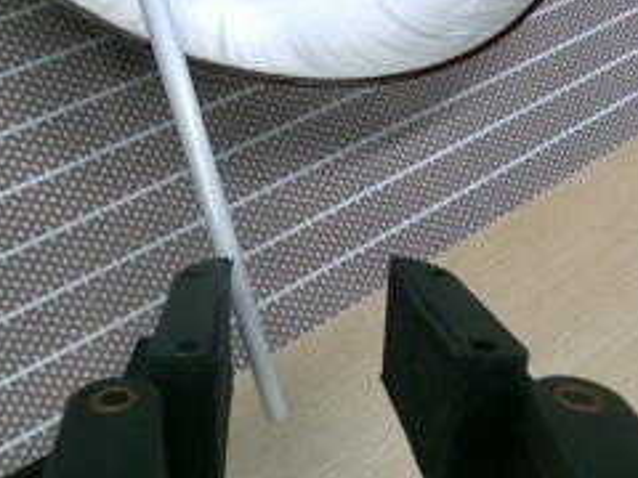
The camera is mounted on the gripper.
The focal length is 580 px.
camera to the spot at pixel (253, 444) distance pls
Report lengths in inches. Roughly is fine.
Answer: 5 in
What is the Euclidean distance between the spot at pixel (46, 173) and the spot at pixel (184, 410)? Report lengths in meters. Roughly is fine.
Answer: 0.08 m
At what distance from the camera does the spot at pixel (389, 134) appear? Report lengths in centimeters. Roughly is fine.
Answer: 17 cm
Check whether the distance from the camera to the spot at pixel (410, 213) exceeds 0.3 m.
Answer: nope
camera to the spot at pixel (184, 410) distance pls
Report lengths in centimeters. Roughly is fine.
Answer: 7 cm
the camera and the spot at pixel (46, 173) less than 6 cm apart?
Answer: nope
